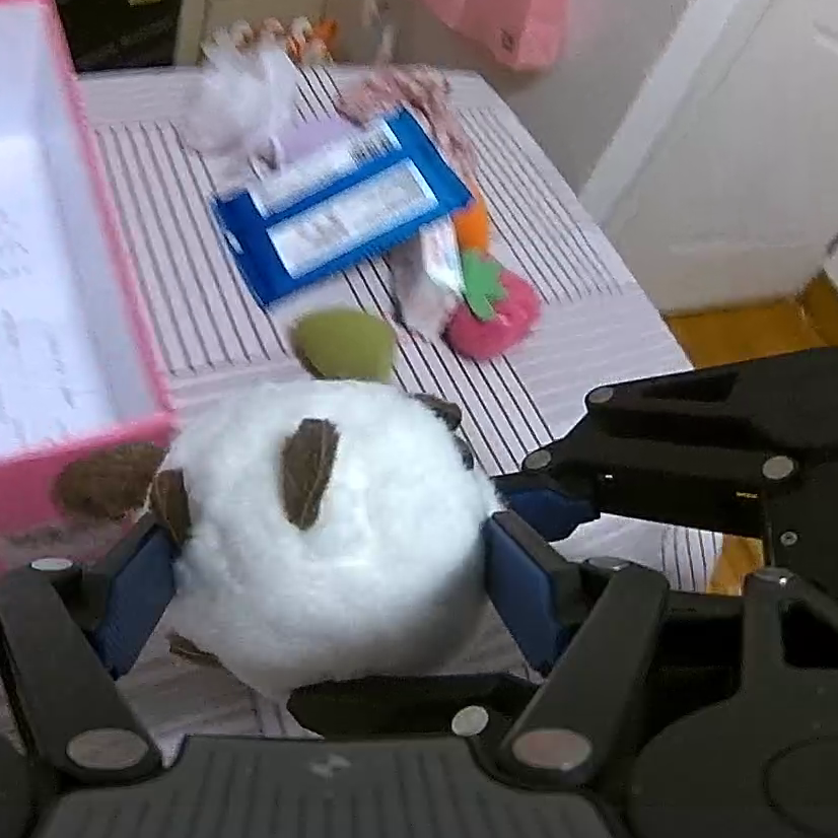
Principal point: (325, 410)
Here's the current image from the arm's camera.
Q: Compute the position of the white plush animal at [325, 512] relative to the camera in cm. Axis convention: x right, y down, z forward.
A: [0.0, 2.9, 13.7]
